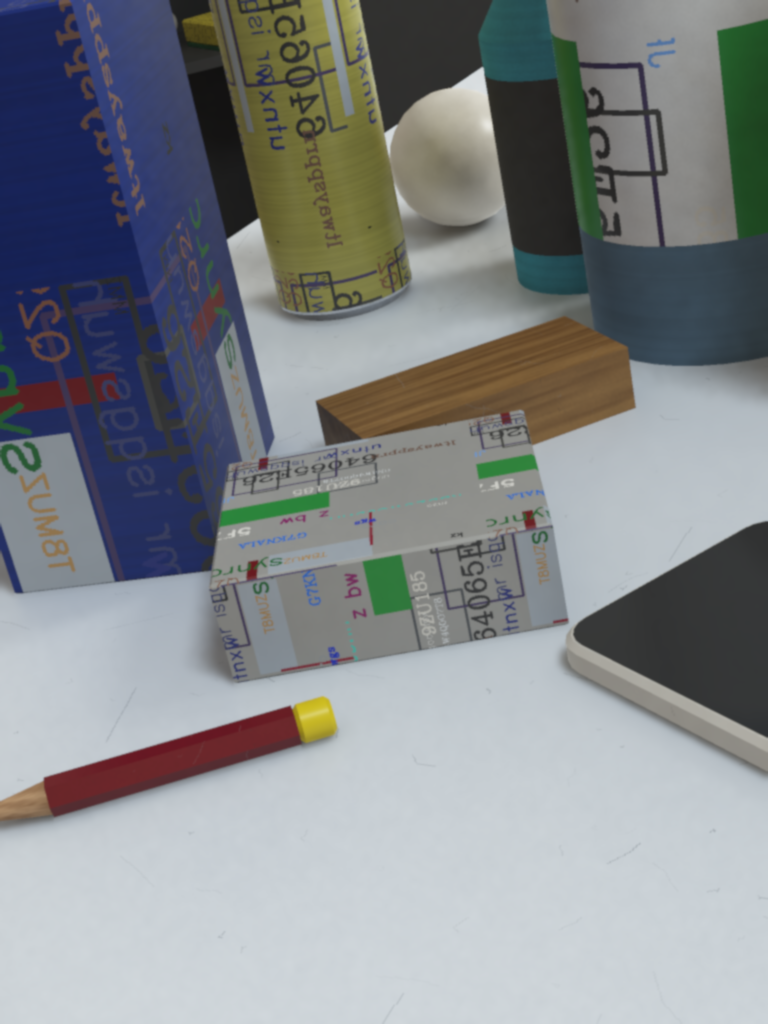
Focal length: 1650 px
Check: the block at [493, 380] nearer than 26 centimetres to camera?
Nope
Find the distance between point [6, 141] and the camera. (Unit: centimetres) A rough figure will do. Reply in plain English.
It's roughly 41 centimetres from the lens.
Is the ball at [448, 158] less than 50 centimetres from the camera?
Nope
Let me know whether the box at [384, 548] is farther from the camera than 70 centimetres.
Nope
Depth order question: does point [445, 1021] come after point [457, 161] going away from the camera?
Nope
